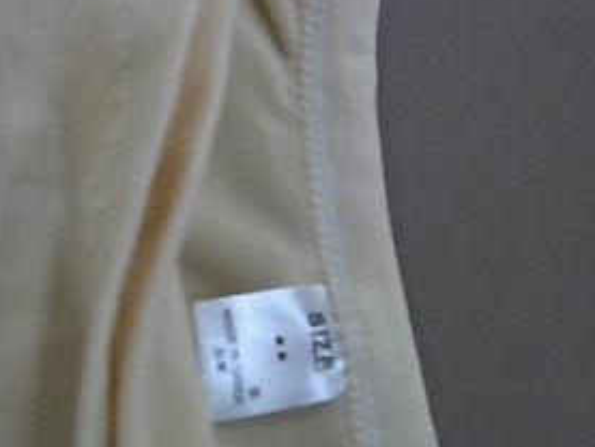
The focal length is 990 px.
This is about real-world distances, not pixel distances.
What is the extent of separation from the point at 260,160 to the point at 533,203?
0.062 m

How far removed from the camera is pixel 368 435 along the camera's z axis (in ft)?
0.578

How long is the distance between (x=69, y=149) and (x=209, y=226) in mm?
27

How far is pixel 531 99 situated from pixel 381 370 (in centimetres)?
7.1

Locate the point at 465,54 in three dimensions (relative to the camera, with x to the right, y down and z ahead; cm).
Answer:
(3.6, -3.6, 20.9)

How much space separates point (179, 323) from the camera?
0.169 metres

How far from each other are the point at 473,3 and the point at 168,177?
0.083 meters

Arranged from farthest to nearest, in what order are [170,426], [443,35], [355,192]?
[443,35] > [355,192] > [170,426]

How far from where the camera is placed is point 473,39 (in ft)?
0.691

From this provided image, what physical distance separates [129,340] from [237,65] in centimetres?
5.5

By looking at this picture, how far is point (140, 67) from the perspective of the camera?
172 mm

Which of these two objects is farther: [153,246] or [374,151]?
[374,151]

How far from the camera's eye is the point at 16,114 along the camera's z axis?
16.5 cm

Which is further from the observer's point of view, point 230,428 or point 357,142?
point 357,142

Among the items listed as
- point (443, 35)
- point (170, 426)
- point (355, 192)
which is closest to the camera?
point (170, 426)

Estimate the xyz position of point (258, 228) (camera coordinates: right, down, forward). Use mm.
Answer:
(-7, 1, 179)

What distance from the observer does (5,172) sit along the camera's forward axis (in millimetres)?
163

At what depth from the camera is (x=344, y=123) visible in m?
0.192

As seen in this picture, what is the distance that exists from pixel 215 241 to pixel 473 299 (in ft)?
0.180

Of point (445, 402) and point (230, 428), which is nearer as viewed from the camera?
point (230, 428)

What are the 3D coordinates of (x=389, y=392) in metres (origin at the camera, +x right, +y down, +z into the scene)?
(0.017, 0.030, 0.180)

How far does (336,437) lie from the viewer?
174mm

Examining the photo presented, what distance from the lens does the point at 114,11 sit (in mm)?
173
